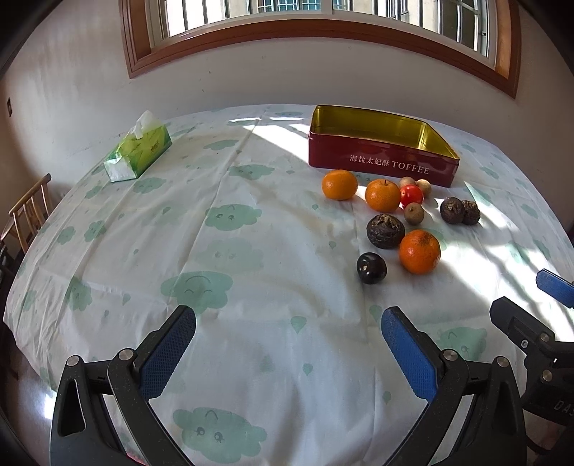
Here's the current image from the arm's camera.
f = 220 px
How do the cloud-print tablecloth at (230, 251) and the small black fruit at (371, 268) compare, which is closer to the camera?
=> The small black fruit.
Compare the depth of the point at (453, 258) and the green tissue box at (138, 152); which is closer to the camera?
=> The point at (453, 258).
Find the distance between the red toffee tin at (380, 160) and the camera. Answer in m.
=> 0.269 metres.
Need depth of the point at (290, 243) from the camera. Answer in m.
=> 0.212 metres.
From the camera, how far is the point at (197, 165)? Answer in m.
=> 0.329 metres.
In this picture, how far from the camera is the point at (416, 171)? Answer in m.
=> 0.265 metres.
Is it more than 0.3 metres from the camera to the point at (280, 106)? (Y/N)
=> Y.
